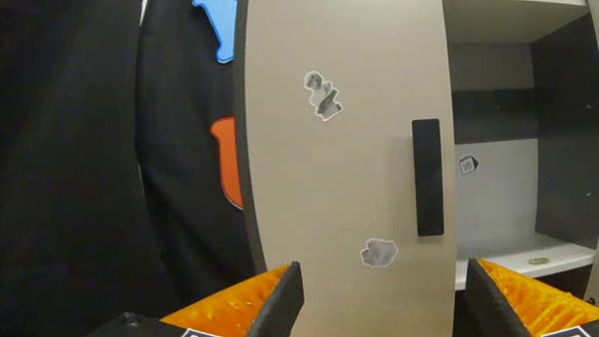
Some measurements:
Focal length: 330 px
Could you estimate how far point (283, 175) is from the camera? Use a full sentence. Looking through the camera, point (283, 175) is about 39.0 cm away.
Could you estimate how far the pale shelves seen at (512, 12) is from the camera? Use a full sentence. Looking through the camera, the pale shelves seen at (512, 12) is about 33.6 cm away.
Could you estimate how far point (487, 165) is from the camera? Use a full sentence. Looking through the camera, point (487, 165) is about 57.6 cm away.
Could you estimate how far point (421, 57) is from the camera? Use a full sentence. Looking through the camera, point (421, 57) is about 32.4 cm away.
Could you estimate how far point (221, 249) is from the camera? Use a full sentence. Looking through the camera, point (221, 249) is about 90.5 cm away.
